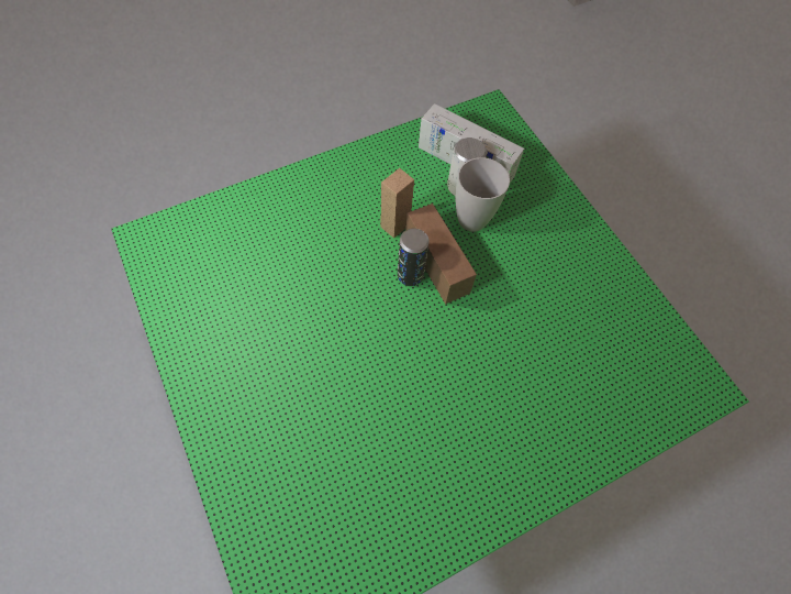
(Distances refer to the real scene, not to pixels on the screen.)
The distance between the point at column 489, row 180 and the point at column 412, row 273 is 26 cm.
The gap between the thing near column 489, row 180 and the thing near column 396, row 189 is 9 cm.
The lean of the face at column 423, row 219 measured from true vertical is 90 deg.
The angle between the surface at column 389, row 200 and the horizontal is 90 deg.
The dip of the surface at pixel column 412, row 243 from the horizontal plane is 2 deg.
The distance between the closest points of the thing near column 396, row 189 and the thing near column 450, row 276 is 1 cm.
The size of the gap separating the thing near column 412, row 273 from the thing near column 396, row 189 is 7 cm.
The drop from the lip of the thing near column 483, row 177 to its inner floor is 14 cm.
